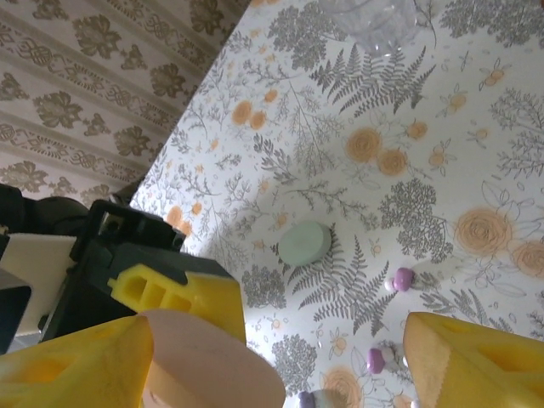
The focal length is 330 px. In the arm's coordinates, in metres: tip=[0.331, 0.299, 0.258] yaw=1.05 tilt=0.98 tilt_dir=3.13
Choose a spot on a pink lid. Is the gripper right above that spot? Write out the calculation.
Pink lid: pixel (213, 366)
Where the gripper would land: (448, 327)
Error right in the picture ~ -0.025 m
Error up in the picture ~ -0.010 m
Picture right, in the arm's axes = (cos(yaw), sin(yaw)) = (cos(1.05), sin(1.05)) = (0.498, 0.867)
Picture up, in the arm's axes = (-sin(yaw), cos(yaw)) = (-0.867, 0.498)
Move = error right * picture right + error up * picture up = -0.025 * (0.498, 0.867) + (-0.010) * (-0.867, 0.498) = (-0.004, -0.027) m
Goal = tip + move = (0.331, 0.299) + (-0.004, -0.027) = (0.327, 0.272) m
Length of the move = sqrt((-0.004)**2 + (-0.027)**2) = 0.027 m
Lined up (within 0.02 m)? 0.027 >= 0.02, so no
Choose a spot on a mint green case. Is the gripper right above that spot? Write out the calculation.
Mint green case: pixel (305, 243)
Where the gripper would land: (448, 327)
Error right in the picture ~ -0.117 m
Error up in the picture ~ 0.087 m
Picture right, in the arm's axes = (cos(yaw), sin(yaw)) = (cos(1.05), sin(1.05)) = (0.498, 0.867)
Picture up, in the arm's axes = (-sin(yaw), cos(yaw)) = (-0.867, 0.498)
Move = error right * picture right + error up * picture up = -0.117 * (0.498, 0.867) + 0.087 * (-0.867, 0.498) = (-0.134, -0.058) m
Goal = tip + move = (0.331, 0.299) + (-0.134, -0.058) = (0.197, 0.241) m
Length of the move = sqrt((-0.134)**2 + (-0.058)**2) = 0.146 m
Lined up (within 0.02 m)? 0.146 >= 0.02, so no
